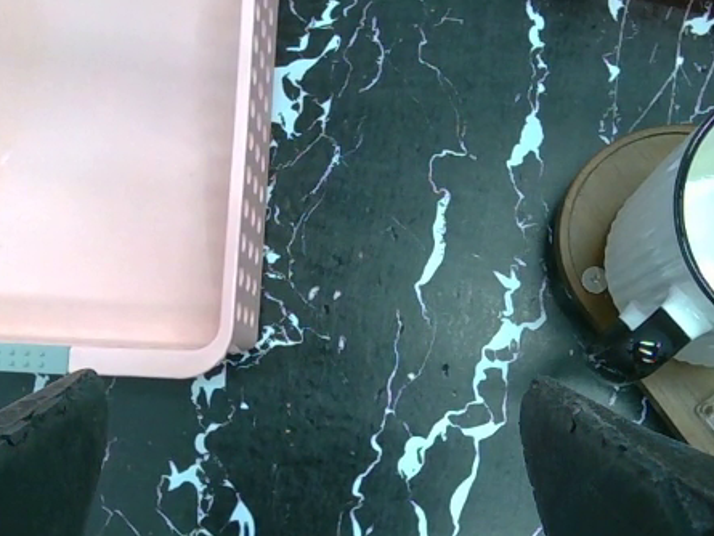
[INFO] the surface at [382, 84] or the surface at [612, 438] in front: surface at [612, 438]
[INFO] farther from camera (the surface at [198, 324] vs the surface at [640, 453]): surface at [198, 324]
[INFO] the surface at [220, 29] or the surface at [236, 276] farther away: surface at [220, 29]
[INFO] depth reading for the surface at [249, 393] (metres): 0.336
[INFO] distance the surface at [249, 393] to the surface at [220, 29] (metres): 0.192
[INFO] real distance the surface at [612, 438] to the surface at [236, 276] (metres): 0.181
